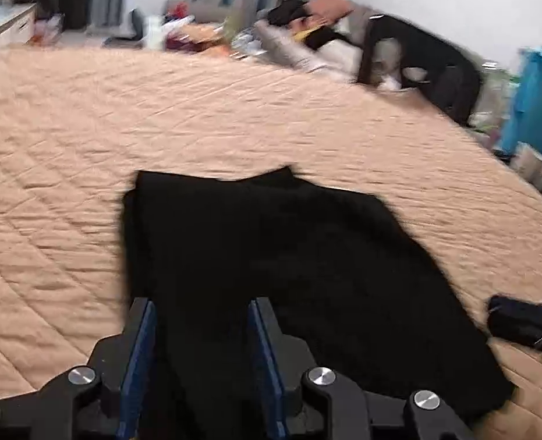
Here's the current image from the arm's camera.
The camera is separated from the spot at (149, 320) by 0.101 m.
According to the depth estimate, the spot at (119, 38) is 1.954 m from the camera.
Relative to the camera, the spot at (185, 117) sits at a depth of 0.347 m.
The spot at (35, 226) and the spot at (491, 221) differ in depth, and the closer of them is the spot at (35, 226).
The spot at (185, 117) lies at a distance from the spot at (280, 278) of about 0.229 m.
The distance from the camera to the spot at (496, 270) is 0.314 m.
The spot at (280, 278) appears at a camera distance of 0.185 m.
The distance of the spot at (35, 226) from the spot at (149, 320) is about 0.137 m.
